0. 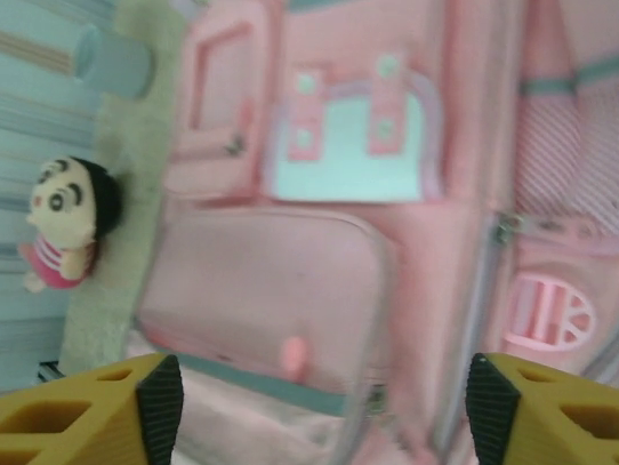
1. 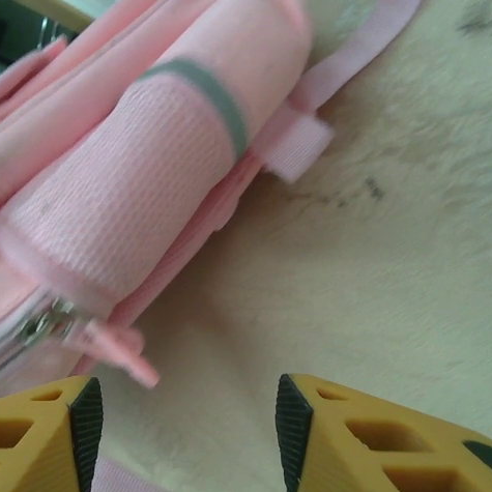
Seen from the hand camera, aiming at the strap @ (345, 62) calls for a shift up.
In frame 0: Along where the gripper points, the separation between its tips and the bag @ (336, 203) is 0.158 metres.
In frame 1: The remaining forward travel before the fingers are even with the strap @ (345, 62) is 0.151 metres.
